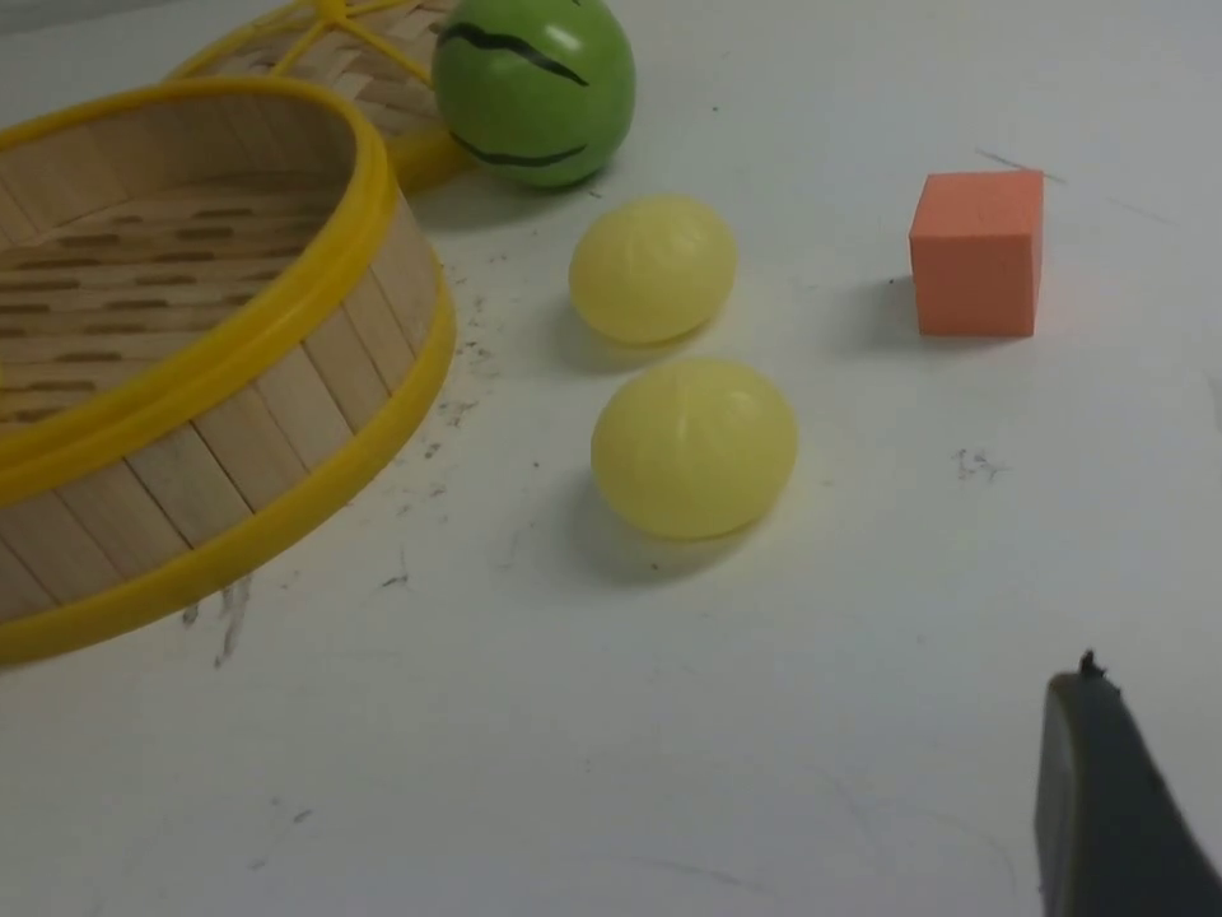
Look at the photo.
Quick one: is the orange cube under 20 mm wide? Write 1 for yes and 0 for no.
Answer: 0
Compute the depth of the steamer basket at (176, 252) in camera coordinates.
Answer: approx. 413 mm
